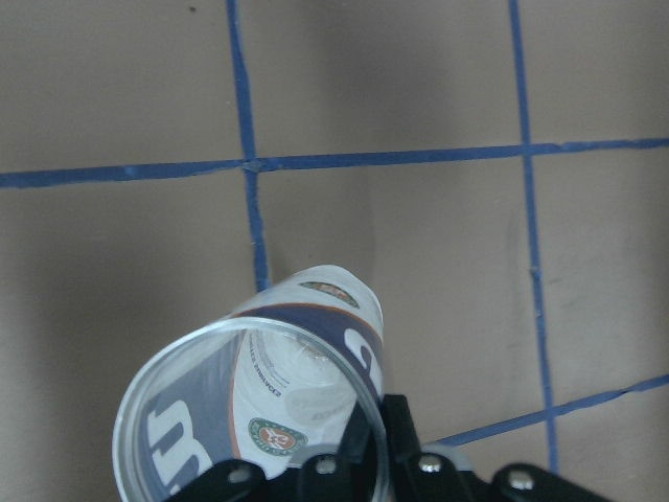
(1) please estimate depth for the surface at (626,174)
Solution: 18.3 inches
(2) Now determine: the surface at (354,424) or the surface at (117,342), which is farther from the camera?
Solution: The surface at (117,342)
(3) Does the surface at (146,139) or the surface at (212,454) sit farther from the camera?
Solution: The surface at (146,139)
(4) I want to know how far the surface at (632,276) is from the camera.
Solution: 18.5 inches
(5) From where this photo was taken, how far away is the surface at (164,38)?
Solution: 12.7 inches
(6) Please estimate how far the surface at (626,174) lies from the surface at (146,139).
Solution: 16.9 inches
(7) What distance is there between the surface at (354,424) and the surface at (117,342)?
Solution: 9.3 inches
